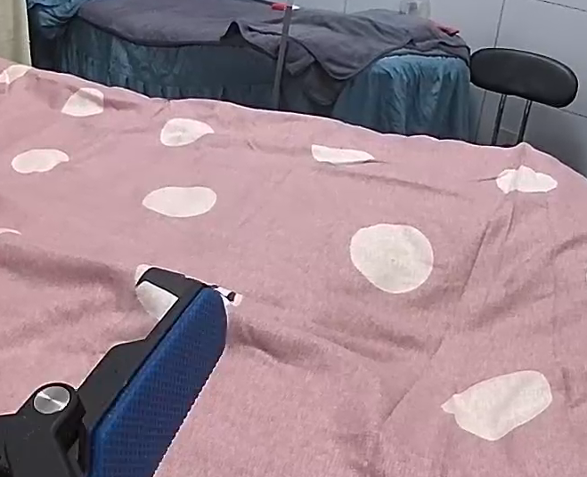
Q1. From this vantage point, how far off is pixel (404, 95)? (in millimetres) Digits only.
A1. 1169

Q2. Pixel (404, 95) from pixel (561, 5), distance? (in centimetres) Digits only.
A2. 59.6

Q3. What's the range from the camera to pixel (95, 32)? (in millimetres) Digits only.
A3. 1622

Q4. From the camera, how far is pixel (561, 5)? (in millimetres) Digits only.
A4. 1284

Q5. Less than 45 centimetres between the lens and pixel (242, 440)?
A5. yes

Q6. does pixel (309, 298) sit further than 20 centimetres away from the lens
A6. yes

